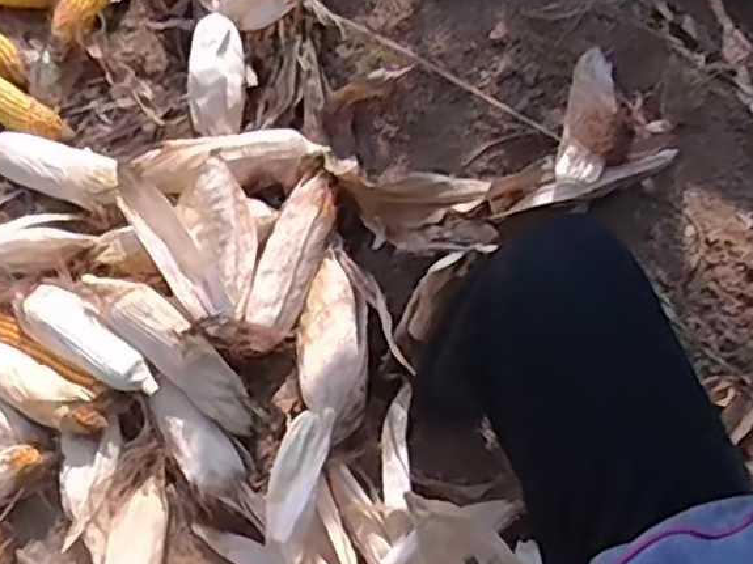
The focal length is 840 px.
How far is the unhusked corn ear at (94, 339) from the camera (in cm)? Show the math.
Edge pixels: (27, 294), (153, 393)
True size ≈ 18.4 cm
Size in pixels = sqrt((153 - 27)^2 + (393 - 294)^2) = 160 px
Depth = focal length * true size / size in pixels = 840 * 18.4 / 160 = 96.6 cm
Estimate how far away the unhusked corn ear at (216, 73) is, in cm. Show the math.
Edge pixels: (214, 11), (214, 137)
True size ≈ 16.9 cm
Size in pixels = 137 - 11 = 126 px
Depth = focal length * true size / size in pixels = 840 * 16.9 / 126 = 112.7 cm
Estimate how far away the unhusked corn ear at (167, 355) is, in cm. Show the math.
Edge pixels: (85, 276), (252, 434)
True size ≈ 26.0 cm
Size in pixels = sqrt((252 - 85)^2 + (434 - 276)^2) = 230 px
Depth = focal length * true size / size in pixels = 840 * 26.0 / 230 = 95.0 cm
